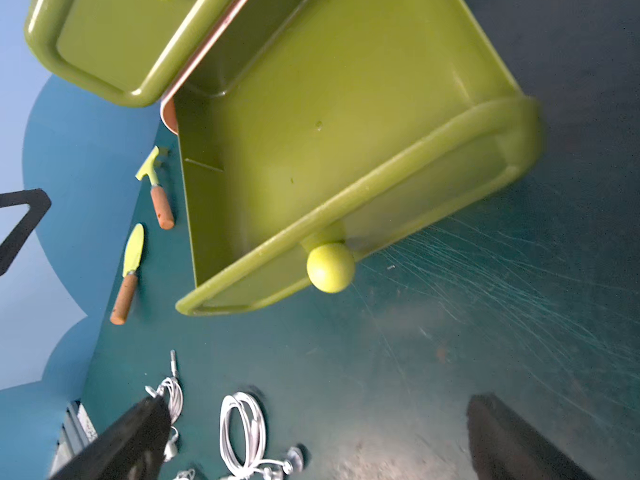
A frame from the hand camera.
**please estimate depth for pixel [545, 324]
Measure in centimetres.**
18.2 centimetres

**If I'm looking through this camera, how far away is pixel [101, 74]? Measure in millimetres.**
194 millimetres

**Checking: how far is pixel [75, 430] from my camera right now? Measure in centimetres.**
59.2 centimetres

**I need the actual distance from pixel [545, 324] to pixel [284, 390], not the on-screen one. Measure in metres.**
0.208 metres

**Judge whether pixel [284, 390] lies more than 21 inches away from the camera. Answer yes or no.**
no

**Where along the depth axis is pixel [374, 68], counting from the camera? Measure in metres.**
0.189 metres

